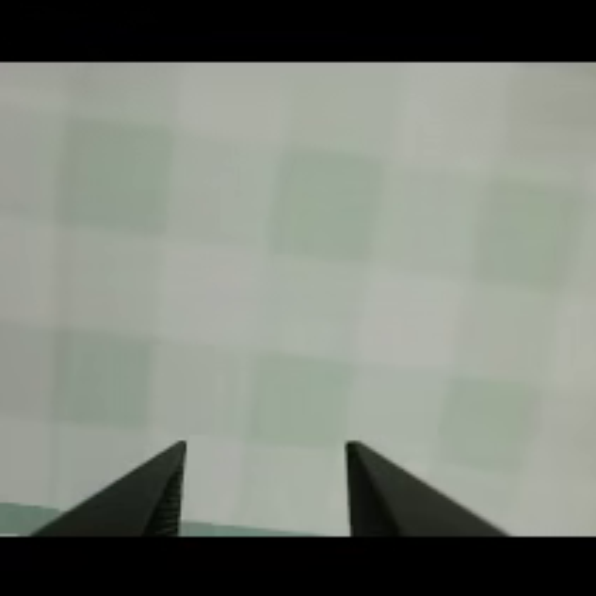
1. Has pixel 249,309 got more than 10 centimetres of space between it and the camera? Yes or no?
Yes.
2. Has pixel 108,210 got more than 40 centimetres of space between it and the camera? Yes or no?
No.
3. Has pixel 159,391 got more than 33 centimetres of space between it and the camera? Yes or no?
No.
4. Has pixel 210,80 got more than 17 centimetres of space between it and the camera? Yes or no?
Yes.
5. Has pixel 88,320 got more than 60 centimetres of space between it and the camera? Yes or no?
No.
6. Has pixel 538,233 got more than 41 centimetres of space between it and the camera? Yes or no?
No.
